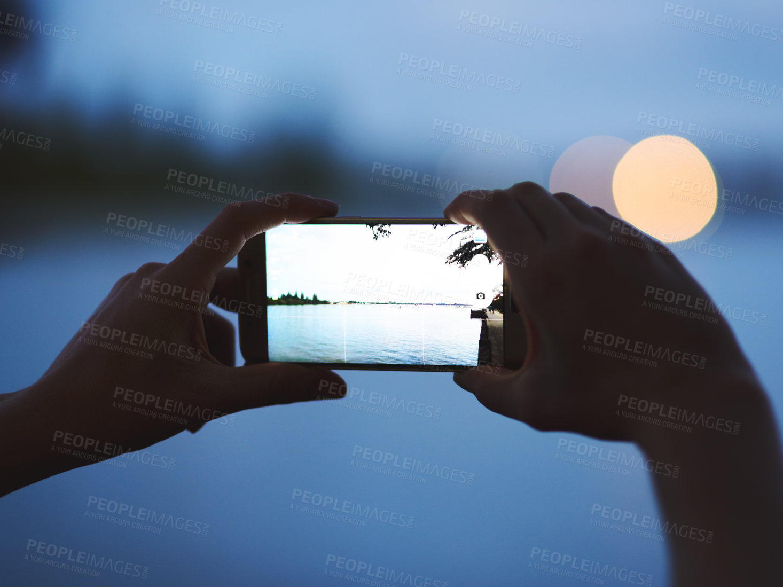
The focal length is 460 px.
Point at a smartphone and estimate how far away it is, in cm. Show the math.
Position in the image: (378, 297)
Opposite edges: (240, 286), (517, 311)
Size in the image = √((517 - 240)² + (311 - 286)²) = 278 px
Actual size ≈ 13.8 cm
Distance from the camera = focal length × actual size / size in the image = 460 × 13.8 / 278 = 22.8 cm
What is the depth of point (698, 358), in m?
0.144
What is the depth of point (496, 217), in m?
0.172
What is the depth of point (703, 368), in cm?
14.2
